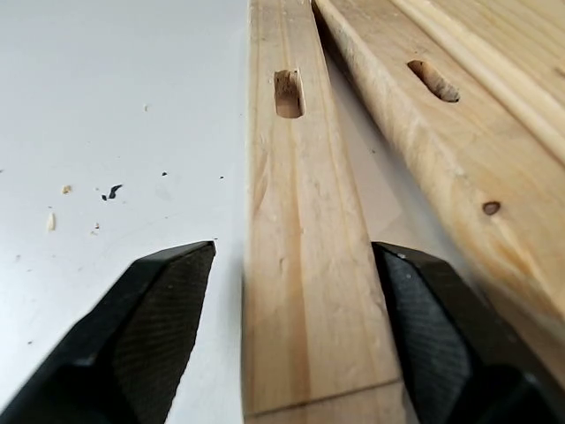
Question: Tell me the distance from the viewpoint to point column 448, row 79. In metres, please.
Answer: 0.104

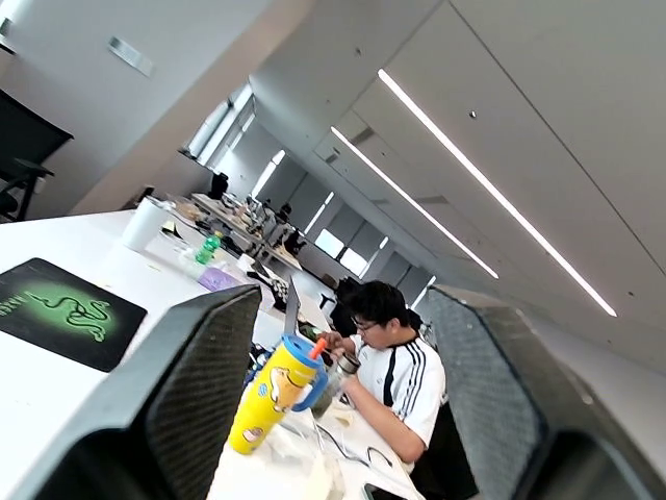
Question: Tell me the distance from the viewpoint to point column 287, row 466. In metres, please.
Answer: 0.594

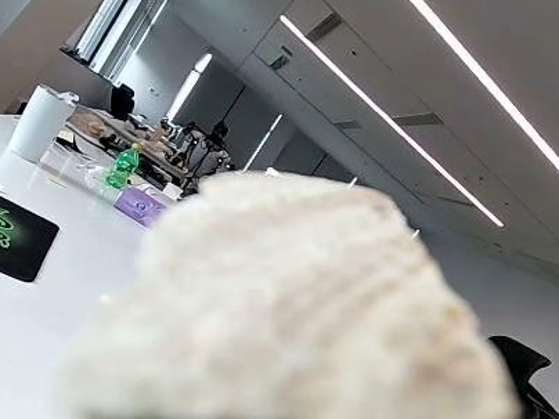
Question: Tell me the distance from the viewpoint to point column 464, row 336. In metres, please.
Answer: 0.055

